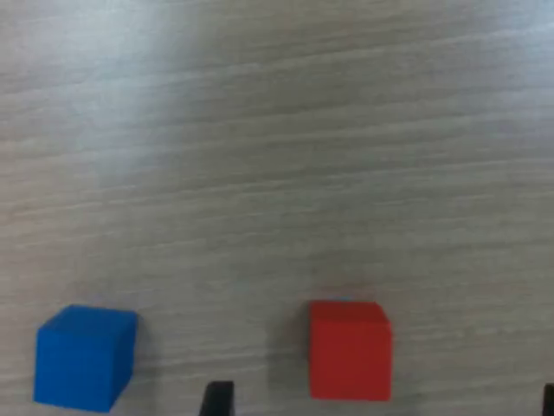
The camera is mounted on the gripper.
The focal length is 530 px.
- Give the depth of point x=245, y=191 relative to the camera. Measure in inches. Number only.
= 7.5
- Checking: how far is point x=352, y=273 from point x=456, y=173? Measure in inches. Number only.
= 2.0
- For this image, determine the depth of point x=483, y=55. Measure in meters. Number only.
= 0.184
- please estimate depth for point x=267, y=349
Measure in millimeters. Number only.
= 197
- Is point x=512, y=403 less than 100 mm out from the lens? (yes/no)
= No
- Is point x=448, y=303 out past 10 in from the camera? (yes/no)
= No
